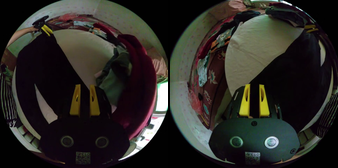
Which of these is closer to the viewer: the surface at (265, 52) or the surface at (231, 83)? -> The surface at (265, 52).
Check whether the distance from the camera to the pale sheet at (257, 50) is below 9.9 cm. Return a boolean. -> False
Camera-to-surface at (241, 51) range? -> About 19.7 cm.
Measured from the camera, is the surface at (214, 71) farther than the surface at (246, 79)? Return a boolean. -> True
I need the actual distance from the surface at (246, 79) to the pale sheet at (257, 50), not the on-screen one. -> About 13.3 cm.
